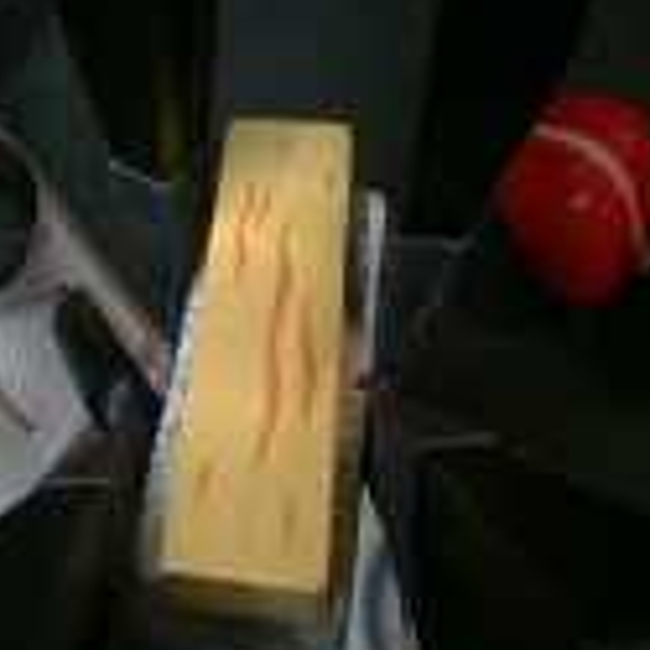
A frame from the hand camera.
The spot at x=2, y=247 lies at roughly 6 inches from the camera.
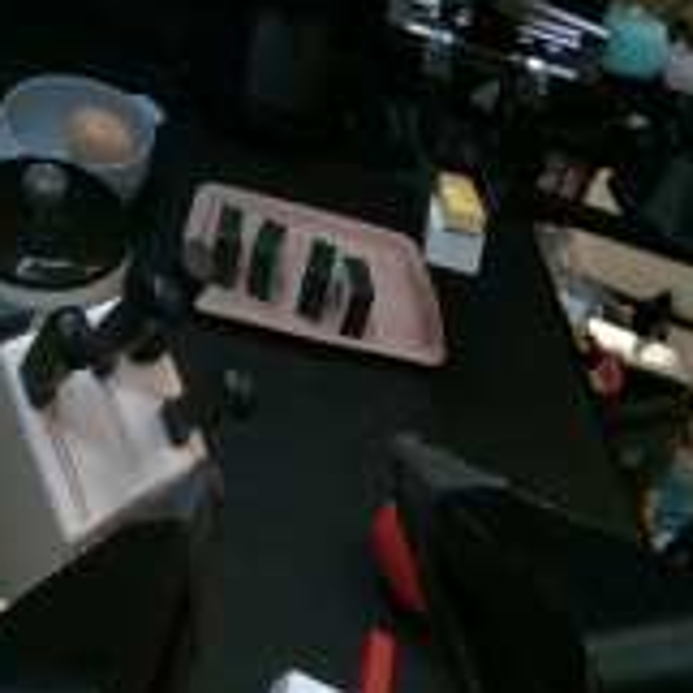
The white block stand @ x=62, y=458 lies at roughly 10 inches from the camera.
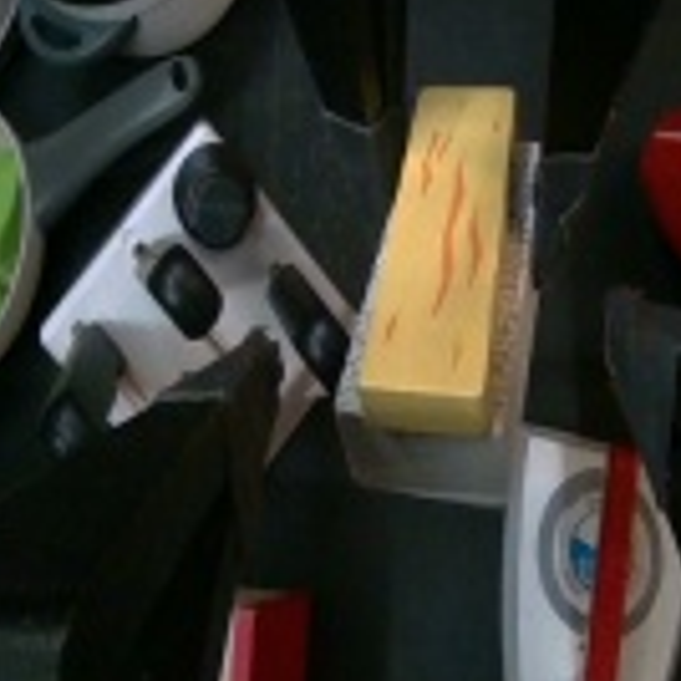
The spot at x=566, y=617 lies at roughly 12 inches from the camera.
